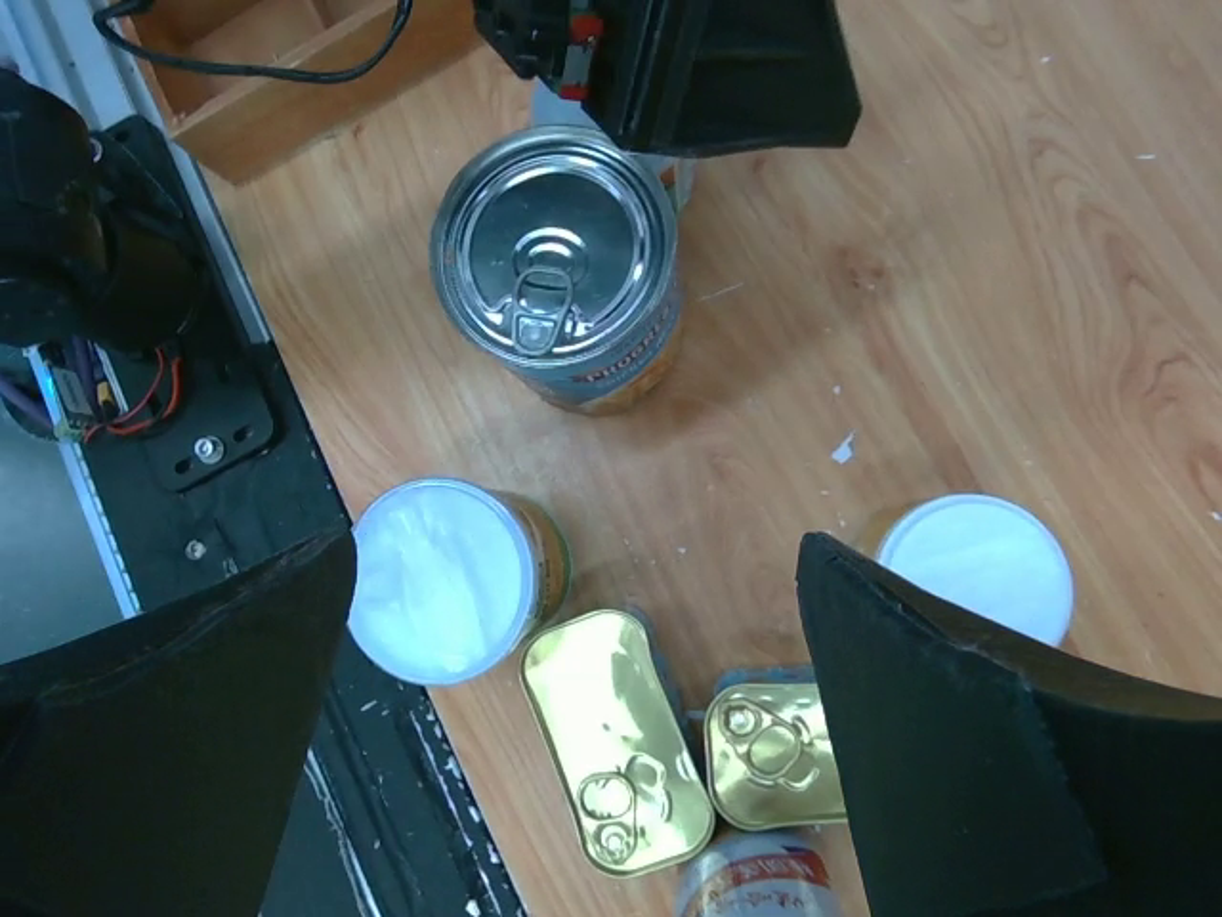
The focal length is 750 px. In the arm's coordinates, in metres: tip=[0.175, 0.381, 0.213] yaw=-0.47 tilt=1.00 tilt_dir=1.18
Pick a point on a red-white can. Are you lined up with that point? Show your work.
Red-white can: at (770, 874)
Spot straight below the gripper: (643, 548)
Gap right in the picture ~ 0.048 m
Gap up in the picture ~ -0.108 m
Picture right, in the arm's axes = (cos(yaw), sin(yaw)) = (cos(-0.47), sin(-0.47)) = (0.892, -0.453)
Picture up, in the arm's axes = (-sin(yaw), cos(yaw)) = (0.453, 0.892)
Move = gap right * picture right + gap up * picture up = 0.048 * (0.892, -0.453) + (-0.108) * (0.453, 0.892) = (-0.006, -0.118) m
Target = tip + move = (0.175, 0.381) + (-0.006, -0.118) = (0.169, 0.263) m
Length of the move = sqrt((-0.006)**2 + (-0.118)**2) = 0.118 m
Lined up (within 0.02 m)? 0.118 >= 0.02, so no
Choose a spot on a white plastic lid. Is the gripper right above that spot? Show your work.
White plastic lid: at (443, 600)
Spot straight below the gripper: (643, 548)
Gap right in the picture ~ -0.066 m
Gap up in the picture ~ -0.018 m
Picture right, in the arm's axes = (cos(yaw), sin(yaw)) = (cos(-0.47), sin(-0.47)) = (0.892, -0.453)
Picture up, in the arm's axes = (-sin(yaw), cos(yaw)) = (0.453, 0.892)
Move = gap right * picture right + gap up * picture up = -0.066 * (0.892, -0.453) + (-0.018) * (0.453, 0.892) = (-0.067, 0.014) m
Target = tip + move = (0.175, 0.381) + (-0.067, 0.014) = (0.108, 0.395) m
Length of the move = sqrt((-0.067)**2 + 0.014**2) = 0.068 m
Lined up (within 0.02 m)? 0.068 >= 0.02, so no
